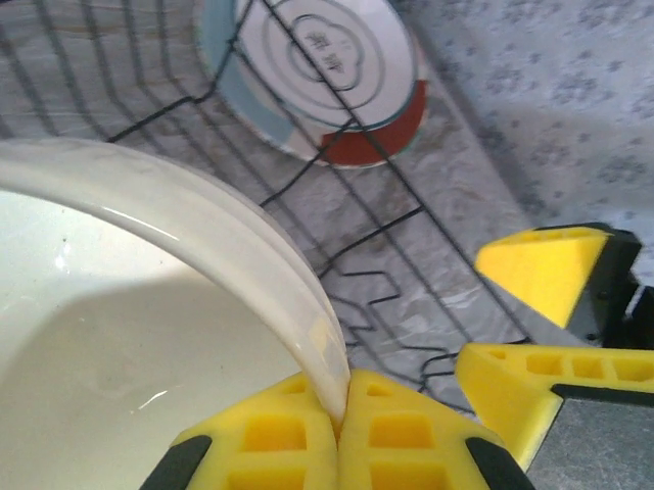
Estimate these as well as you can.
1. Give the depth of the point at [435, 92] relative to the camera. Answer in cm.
51.0 cm
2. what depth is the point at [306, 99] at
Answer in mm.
387 mm
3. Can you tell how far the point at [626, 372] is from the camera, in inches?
4.6 in
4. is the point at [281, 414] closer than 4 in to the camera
yep
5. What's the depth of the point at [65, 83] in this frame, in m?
0.318 m
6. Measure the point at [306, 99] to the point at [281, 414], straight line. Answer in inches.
14.2 in
